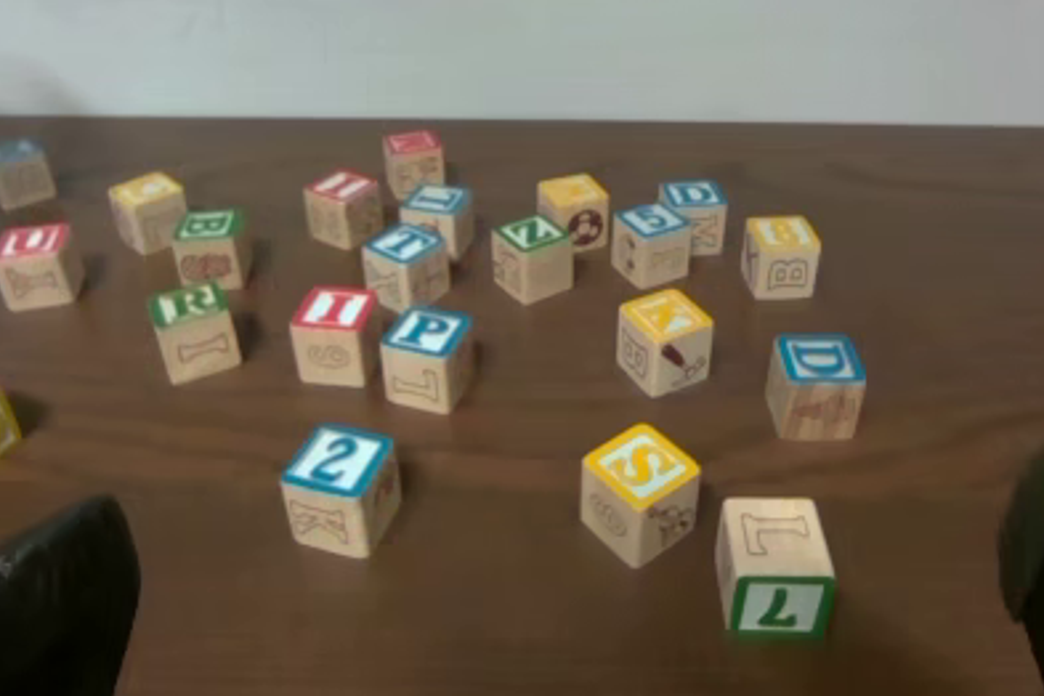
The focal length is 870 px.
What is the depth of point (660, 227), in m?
0.419
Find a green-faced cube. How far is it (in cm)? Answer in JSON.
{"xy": [771, 548], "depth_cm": 25.8}
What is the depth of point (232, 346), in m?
0.375
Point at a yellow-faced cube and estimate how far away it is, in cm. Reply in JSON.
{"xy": [636, 471], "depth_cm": 28.1}
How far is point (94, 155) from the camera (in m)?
0.571
